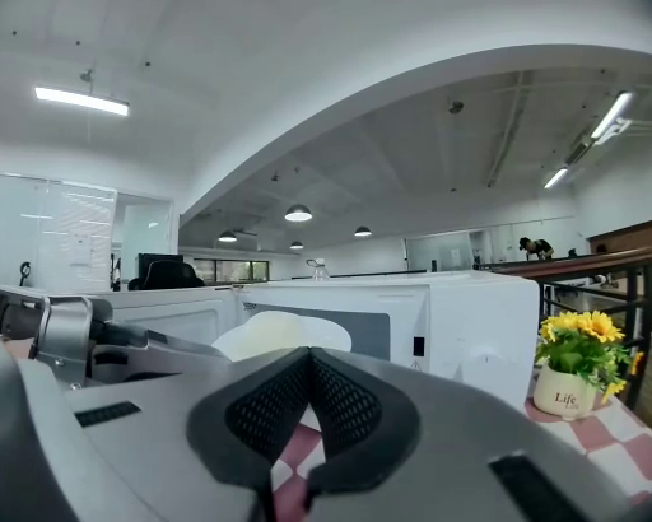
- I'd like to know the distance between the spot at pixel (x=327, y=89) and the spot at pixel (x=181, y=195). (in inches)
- 119.0 in
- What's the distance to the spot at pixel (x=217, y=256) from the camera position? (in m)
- 5.257 m
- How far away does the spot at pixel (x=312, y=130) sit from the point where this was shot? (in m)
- 1.342 m
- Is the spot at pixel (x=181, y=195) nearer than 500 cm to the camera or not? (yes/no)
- yes
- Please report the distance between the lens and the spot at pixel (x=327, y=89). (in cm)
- 114.4 cm
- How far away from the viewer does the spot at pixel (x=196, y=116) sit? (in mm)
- 2283 mm
